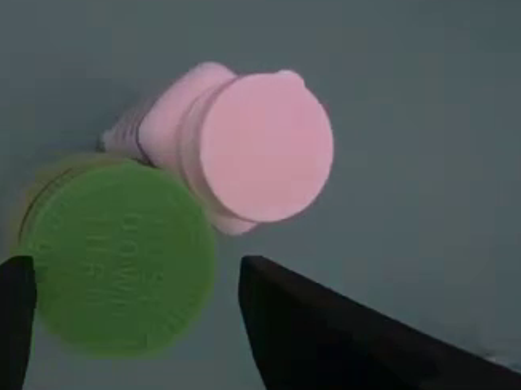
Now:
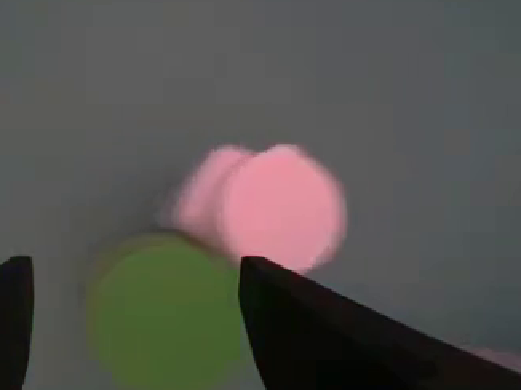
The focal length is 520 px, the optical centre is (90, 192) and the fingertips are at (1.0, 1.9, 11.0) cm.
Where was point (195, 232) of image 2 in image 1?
[157, 158]
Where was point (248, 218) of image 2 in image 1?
[228, 148]
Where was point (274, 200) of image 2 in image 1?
[264, 131]
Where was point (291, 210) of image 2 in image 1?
[284, 144]
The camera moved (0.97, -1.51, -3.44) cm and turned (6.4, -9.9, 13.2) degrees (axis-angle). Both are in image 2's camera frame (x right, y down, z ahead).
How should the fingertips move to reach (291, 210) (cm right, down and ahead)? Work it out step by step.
In image 1: (284, 144)
Lens distortion: small
Without the rotation = (284, 144) rotated by (-6.4, 9.9, -13.2) degrees = (380, 143)
Shift in x = 380 - 291 = 89 px
Pixels from centre = 380 - 90 = 290 px
Depth = (focal length * move right - pixels from centre * move ahead) / shift = (520 * 0.97 - 290 * (-3.44)) / 89 = (504.4 - (-997.6)) / 89 = 1502 / 89 = 16.9 cm
Right of the camera = (x - centre x) * depth / focal length = (291 - 90) * 16.9 / 520 = 6.5 cm
Down from the camera = (y - centre y) * depth / focal length = (210 - 192) * 16.9 / 520 = 0.6 cm
From the fingertips = (right, down, depth) - fingertips = (6.5, 0.6, 16.9) - (1.0, 1.9, 11.0) = (5.5, -1.3, 5.9) cm
Is that point where the fingertips would close? no
